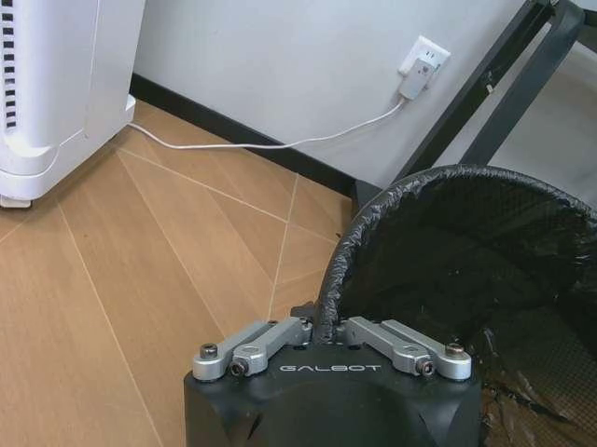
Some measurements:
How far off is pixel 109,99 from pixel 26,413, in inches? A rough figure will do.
19 in
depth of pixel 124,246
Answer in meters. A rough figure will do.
0.60 m
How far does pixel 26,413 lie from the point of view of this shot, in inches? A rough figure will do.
15 in
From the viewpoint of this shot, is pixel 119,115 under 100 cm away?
Yes
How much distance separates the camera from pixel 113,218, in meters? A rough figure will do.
0.63 m
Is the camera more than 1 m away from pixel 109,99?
No
